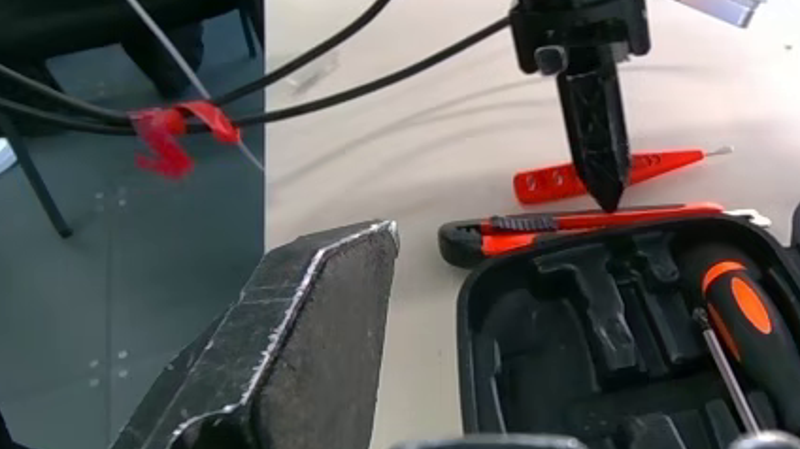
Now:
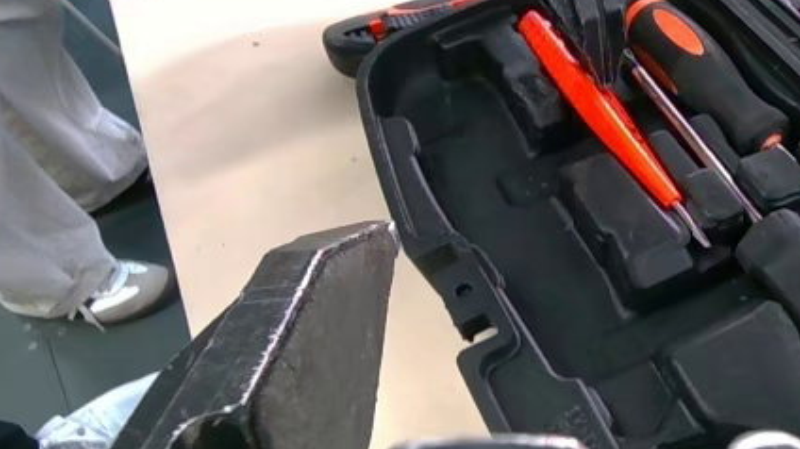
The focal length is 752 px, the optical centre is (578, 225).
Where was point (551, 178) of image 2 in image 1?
[611, 419]
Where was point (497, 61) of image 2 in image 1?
[585, 295]
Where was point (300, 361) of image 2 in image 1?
on the gripper
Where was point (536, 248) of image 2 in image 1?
out of view
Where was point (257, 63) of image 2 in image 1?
hidden
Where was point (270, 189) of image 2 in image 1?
hidden
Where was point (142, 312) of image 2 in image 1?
hidden
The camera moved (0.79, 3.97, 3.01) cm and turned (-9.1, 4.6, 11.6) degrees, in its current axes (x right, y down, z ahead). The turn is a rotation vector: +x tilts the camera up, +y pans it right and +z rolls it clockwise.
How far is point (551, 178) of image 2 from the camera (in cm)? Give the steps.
In image 1: (611, 419)
Lens distortion: small
With the camera's turn undone = (611, 419) rotated by (9.1, -4.6, -11.6) degrees = (576, 292)
Shift in y = 292 - 178 = 114 px
Pixels from centre = 292 - 225 = 67 px
Depth = (focal length * move down - pixels from centre * move ahead) / shift = (752 * 3.97 - 67 * 3.01) / 114 = (2985.44 - 201.67) / 114 = 2783.77 / 114 = 24.4 cm
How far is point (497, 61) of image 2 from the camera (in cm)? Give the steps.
In image 1: (585, 295)
Lens distortion: small
With the camera's turn undone = (585, 295) rotated by (9.1, -4.6, -11.6) degrees = (527, 179)
Shift in y = 179 - 61 = 118 px
Pixels from centre = 179 - 225 = -46 px
Depth = (focal length * move down - pixels from centre * move ahead) / shift = (752 * 3.97 - (-46) * 3.01) / 118 = (2985.44 - (-138.46)) / 118 = 3123.9 / 118 = 26.5 cm
